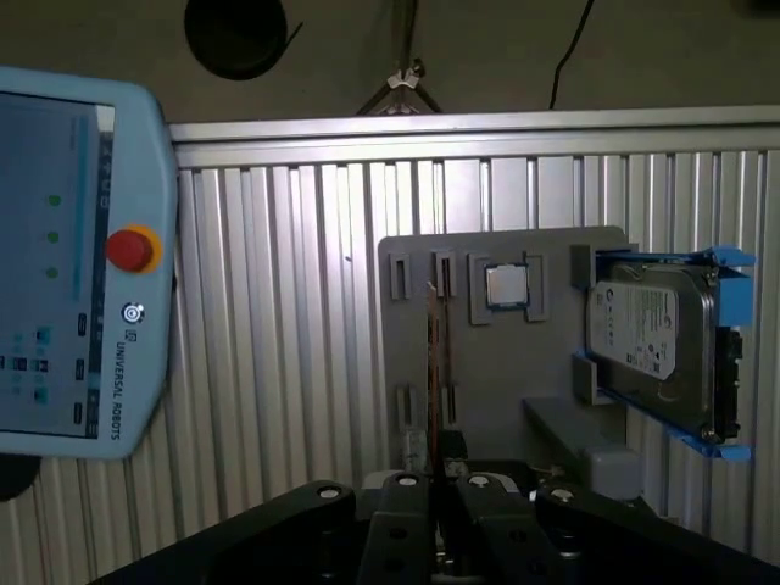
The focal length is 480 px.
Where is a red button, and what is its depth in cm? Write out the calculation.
Position in the image: (128, 249)
Edge pixels: (122, 270), (135, 231)
Size in pixels = sqrt((135 - 122)**2 + (270 - 231)**2) = 41 px
Real size ~ 2.9 cm
Depth = focal length * real size / size in pixels = 480 * 2.9 / 41 = 34.0 cm
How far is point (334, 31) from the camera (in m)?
1.19
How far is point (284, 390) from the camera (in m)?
0.41
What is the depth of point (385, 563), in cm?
7.9
